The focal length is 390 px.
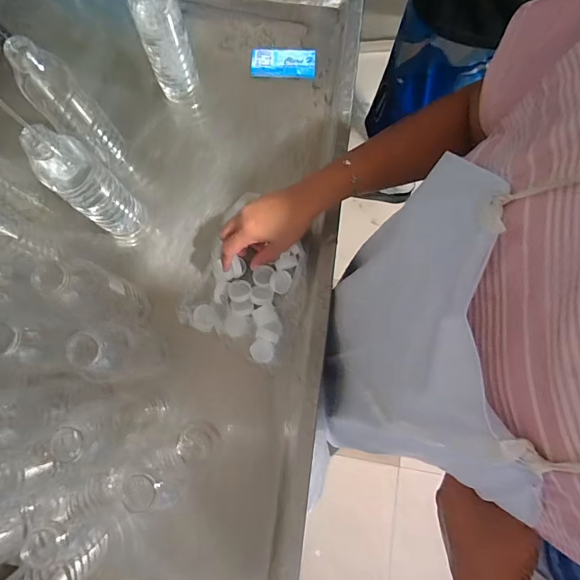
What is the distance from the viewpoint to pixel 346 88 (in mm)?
591

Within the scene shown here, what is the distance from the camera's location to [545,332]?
215 mm

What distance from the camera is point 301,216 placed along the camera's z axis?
46.0cm

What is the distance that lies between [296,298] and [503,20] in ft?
1.675

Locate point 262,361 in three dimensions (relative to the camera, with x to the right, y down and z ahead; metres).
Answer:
(-0.037, 0.096, 0.518)

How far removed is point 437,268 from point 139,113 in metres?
0.526

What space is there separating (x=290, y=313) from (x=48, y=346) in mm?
297

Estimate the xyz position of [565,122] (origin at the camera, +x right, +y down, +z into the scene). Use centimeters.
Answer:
(16.5, -10.0, 23.3)

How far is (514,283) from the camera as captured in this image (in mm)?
234

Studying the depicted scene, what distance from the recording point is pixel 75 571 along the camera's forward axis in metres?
0.428

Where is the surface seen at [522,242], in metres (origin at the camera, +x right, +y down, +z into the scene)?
(0.140, -0.029, 0.237)

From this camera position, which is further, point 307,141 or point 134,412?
point 307,141

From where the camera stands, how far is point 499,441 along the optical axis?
0.717ft

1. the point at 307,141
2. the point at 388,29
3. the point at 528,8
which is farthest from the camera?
the point at 388,29

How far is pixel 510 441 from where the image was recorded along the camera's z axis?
21.6 centimetres

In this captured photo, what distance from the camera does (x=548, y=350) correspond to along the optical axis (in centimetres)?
21.3

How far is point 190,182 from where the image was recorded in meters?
0.602

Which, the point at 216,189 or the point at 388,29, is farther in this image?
the point at 388,29

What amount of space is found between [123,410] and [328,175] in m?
0.401

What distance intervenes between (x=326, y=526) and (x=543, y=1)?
178.3cm

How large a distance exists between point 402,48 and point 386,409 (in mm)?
699

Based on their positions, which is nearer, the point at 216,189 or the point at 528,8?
the point at 528,8

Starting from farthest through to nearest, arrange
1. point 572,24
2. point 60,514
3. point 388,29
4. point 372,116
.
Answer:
point 388,29
point 372,116
point 60,514
point 572,24
